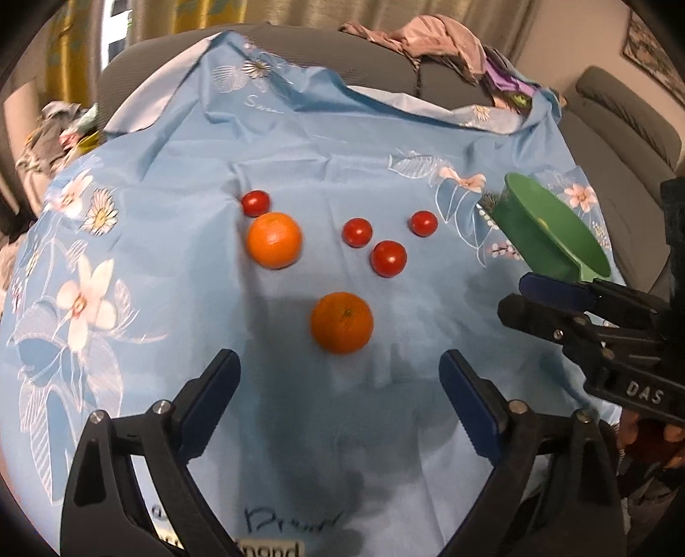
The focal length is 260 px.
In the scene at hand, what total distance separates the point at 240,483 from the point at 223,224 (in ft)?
0.60

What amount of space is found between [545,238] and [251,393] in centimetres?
29.3

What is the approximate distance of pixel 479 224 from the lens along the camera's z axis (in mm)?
282

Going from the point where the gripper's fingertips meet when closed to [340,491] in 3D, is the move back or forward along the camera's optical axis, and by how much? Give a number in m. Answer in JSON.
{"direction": "back", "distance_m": 0.029}

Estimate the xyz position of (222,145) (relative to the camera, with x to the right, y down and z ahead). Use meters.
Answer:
(-0.171, -0.190, 0.308)

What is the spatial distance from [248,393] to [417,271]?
0.18 metres

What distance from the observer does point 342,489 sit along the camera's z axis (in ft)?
0.34

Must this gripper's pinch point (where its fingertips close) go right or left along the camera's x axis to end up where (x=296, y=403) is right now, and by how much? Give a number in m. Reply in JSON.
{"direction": "left", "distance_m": 0.028}

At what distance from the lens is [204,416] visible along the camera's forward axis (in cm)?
7.1

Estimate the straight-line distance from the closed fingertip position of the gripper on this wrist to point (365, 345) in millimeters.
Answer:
42

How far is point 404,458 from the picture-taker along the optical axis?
120 millimetres

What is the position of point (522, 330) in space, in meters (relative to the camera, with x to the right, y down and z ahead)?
(0.093, 0.026, 0.112)

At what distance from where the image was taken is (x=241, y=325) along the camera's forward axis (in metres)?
0.15

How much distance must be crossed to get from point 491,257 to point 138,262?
0.35m

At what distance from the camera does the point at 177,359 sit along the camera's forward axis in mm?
145

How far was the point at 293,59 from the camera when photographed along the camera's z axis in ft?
1.25

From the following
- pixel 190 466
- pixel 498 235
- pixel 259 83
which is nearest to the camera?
pixel 190 466

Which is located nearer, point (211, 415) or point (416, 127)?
point (211, 415)

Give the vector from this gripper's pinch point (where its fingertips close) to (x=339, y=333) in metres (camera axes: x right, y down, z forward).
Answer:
(-0.002, -0.003, 0.026)

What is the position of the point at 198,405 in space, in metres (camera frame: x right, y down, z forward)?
(-0.048, 0.041, 0.070)

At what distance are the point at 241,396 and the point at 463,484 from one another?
0.15 metres

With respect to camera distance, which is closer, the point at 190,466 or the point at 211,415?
the point at 211,415

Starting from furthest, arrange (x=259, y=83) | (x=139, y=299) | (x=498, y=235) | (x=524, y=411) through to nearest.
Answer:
1. (x=259, y=83)
2. (x=498, y=235)
3. (x=139, y=299)
4. (x=524, y=411)

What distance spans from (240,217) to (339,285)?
9.9 cm

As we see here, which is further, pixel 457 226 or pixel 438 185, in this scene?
pixel 438 185

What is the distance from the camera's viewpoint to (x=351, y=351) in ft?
0.54

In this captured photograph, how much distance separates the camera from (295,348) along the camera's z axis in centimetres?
17.2
